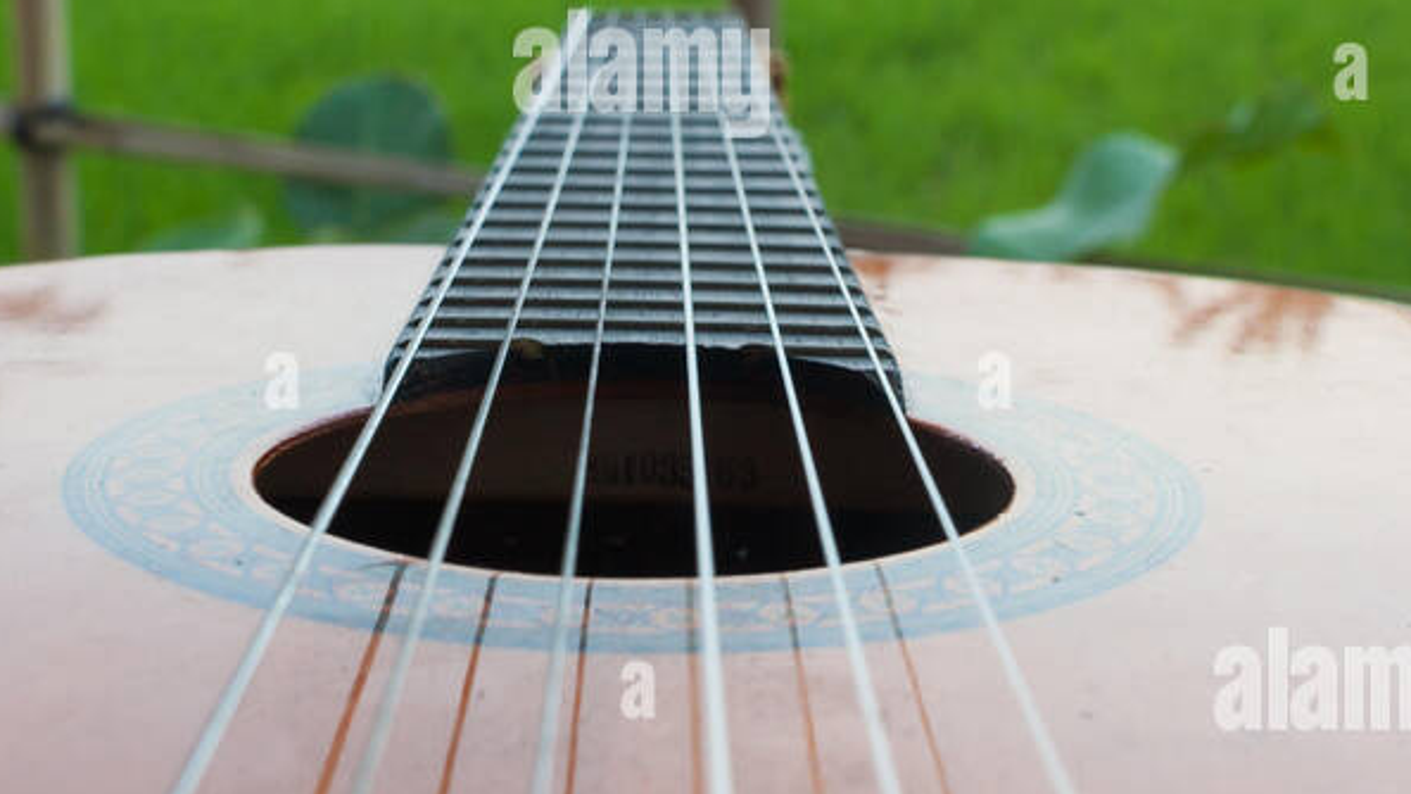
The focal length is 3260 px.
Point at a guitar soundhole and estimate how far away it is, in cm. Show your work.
Position in the image: (640, 469)
Endpoints: (257, 464), (1003, 469)
Apparent span = √((1003 - 257)² + (469 - 464)²) = 746 px
Physical span ≈ 9.7 cm
Distance from the camera = focal length · physical span / apparent span = 3260 · 9.7 / 746 = 42.4 cm
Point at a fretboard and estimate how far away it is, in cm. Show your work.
Position in the image: (644, 217)
Endpoints: (459, 229), (818, 198)
Apparent span = √((818 - 459)² + (229 - 198)²) = 360 px
Physical span ≈ 5.5 cm
Distance from the camera = focal length · physical span / apparent span = 3260 · 5.5 / 360 = 49.8 cm
